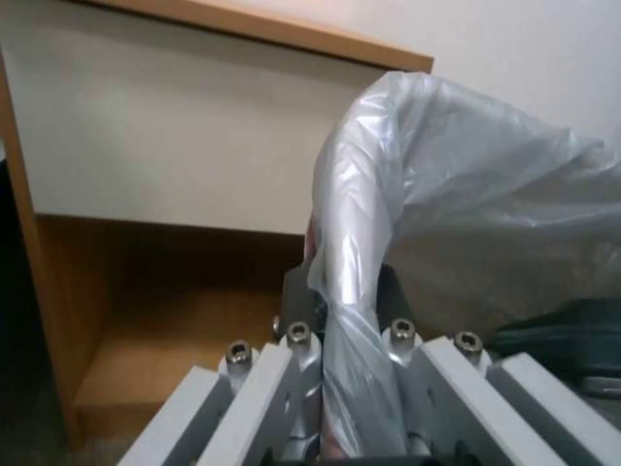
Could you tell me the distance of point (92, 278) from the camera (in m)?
0.45

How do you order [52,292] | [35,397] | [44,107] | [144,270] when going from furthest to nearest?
[144,270]
[35,397]
[52,292]
[44,107]

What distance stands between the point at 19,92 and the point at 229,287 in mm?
398

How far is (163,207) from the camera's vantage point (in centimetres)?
33.3

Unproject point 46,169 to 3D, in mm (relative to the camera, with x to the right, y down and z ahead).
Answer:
(-256, -49, 304)

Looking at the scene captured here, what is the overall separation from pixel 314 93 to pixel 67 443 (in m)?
0.48

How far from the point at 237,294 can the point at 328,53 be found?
0.41m

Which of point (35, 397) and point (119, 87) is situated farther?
point (35, 397)

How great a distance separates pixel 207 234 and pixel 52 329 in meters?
0.34

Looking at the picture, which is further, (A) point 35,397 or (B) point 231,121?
(A) point 35,397

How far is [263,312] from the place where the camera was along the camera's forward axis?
0.59 m

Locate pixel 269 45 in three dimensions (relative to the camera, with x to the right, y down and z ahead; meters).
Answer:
(-0.038, -0.133, 0.292)

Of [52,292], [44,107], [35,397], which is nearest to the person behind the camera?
[44,107]

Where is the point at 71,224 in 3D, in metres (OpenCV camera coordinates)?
(-0.294, -0.011, 0.385)

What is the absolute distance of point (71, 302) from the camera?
393 millimetres

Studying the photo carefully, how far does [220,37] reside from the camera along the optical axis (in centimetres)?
28.3

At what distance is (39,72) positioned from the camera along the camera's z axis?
10.78 inches

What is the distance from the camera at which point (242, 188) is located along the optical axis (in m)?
0.34

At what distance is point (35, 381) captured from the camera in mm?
476

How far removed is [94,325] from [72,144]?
244 mm

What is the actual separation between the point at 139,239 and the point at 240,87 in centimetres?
45.3

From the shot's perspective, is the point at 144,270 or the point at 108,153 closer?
the point at 108,153

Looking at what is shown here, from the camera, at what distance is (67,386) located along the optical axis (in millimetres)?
399
